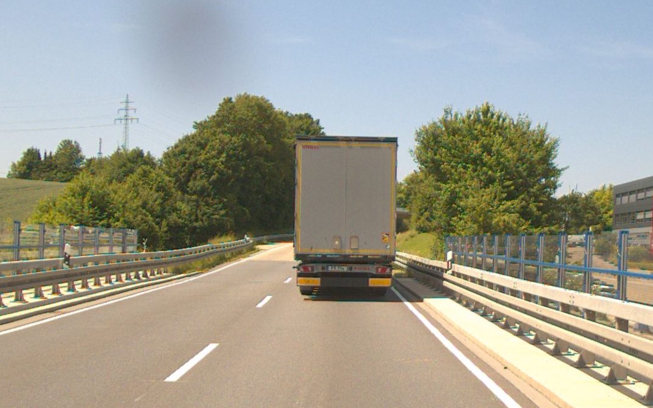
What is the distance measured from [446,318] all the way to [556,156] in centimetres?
4218

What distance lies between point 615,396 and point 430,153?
157 ft

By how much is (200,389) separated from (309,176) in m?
14.5

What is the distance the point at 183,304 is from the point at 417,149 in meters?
36.9

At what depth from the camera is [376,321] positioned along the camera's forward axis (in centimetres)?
1860

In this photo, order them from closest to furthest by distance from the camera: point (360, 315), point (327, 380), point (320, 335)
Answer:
point (327, 380) < point (320, 335) < point (360, 315)

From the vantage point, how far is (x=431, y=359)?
12851mm

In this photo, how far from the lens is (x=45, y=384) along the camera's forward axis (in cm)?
1040

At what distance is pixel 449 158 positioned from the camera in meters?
55.9

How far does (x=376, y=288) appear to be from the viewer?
86.8 feet

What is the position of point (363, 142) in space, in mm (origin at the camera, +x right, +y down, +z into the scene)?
(903, -1449, 24352)

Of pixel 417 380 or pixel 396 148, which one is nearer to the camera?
pixel 417 380

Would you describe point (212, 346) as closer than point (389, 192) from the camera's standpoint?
Yes

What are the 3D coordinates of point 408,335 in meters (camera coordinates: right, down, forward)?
(1.33, 2.05, 16.10)

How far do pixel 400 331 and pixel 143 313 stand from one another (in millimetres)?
5984

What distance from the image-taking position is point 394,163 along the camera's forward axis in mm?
24340

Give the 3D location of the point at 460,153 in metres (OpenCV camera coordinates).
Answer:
(7.94, -2.89, 58.44)

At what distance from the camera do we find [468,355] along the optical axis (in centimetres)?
1316

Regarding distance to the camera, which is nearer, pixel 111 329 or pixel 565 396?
pixel 565 396

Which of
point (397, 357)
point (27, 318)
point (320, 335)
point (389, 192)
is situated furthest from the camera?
point (389, 192)

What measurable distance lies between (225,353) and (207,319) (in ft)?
18.2

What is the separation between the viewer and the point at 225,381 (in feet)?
35.1

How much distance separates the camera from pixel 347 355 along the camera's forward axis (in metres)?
13.1
